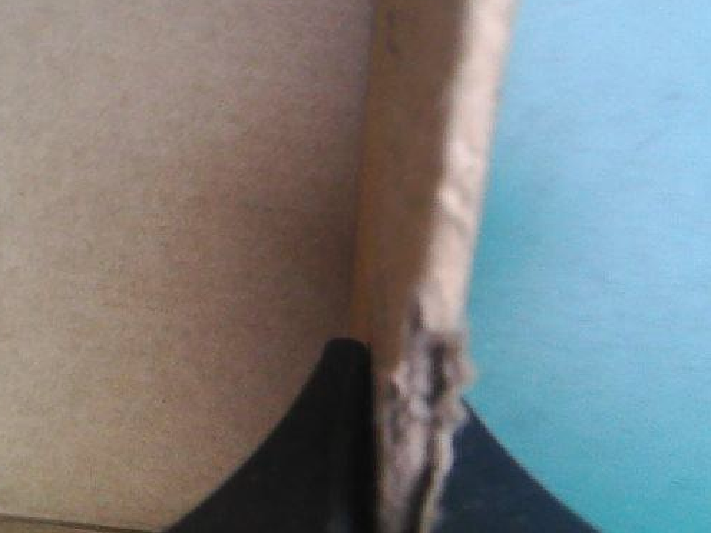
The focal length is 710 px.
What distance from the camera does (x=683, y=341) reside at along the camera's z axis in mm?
186

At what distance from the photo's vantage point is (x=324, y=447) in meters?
0.09

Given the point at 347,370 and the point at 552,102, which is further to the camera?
the point at 552,102

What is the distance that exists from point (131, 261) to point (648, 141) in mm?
133

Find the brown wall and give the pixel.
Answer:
(437, 152)

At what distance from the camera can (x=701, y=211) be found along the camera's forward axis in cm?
17.6

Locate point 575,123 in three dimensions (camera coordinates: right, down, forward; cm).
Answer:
(5.5, -3.5, 17.2)

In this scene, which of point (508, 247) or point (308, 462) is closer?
point (308, 462)

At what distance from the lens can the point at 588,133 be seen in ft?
0.57

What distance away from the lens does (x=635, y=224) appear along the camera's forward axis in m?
0.18

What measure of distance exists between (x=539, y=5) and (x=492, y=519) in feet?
0.43

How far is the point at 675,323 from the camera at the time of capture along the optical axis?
0.607 ft

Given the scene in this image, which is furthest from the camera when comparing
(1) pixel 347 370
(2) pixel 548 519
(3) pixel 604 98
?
(3) pixel 604 98

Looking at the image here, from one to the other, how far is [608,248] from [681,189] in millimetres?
23

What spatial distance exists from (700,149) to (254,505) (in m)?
0.15

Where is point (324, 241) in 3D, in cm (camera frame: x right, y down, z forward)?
(-0.8, -0.6, 17.8)

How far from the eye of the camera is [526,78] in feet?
0.56

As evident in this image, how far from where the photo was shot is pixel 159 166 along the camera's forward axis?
17.5cm
